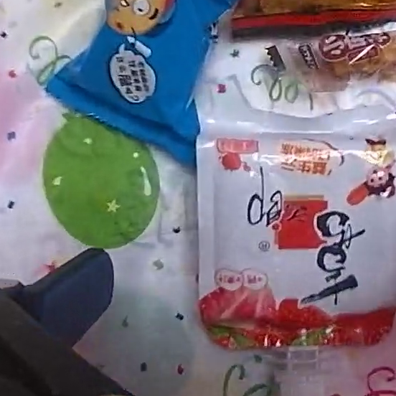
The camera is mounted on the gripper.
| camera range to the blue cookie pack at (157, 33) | 6.7 inches |
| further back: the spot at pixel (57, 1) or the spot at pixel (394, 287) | the spot at pixel (57, 1) |
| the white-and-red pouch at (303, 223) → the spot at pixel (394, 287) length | 1.5 inches |
